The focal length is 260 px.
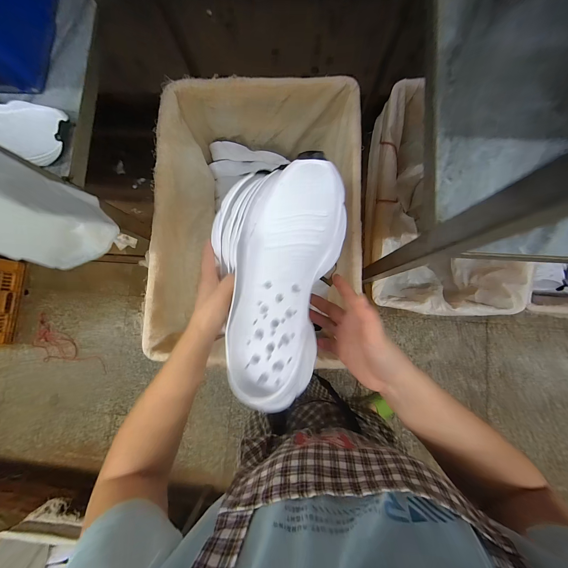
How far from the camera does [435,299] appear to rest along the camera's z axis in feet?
2.692

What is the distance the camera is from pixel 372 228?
85.1cm

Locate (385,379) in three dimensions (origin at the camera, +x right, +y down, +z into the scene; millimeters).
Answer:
(109, 104, 282)

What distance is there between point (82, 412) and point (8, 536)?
581mm

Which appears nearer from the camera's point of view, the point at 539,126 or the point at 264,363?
the point at 264,363

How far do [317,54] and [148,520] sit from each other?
1.413 metres

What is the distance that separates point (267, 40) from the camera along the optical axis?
1072mm

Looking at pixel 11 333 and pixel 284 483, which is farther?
pixel 11 333

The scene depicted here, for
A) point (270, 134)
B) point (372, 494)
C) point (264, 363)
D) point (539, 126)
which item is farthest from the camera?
point (270, 134)

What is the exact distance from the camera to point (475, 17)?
41.2cm

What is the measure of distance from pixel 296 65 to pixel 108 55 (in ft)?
2.409

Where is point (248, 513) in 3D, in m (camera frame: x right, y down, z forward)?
(-0.029, 0.185, 0.210)

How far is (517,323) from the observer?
128.1 centimetres

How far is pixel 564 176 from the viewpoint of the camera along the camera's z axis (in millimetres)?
192

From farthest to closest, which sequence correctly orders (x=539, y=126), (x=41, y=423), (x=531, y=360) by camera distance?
(x=41, y=423) → (x=531, y=360) → (x=539, y=126)

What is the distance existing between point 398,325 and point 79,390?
172.0 cm

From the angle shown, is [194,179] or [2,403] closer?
[194,179]

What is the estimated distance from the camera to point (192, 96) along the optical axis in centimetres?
62.7

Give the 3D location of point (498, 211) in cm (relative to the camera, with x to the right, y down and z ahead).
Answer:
(21.3, -7.2, 25.9)

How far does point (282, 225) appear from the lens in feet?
1.040

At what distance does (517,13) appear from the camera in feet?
1.348

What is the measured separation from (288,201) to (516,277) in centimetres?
86.3

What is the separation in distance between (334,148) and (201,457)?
149.0cm
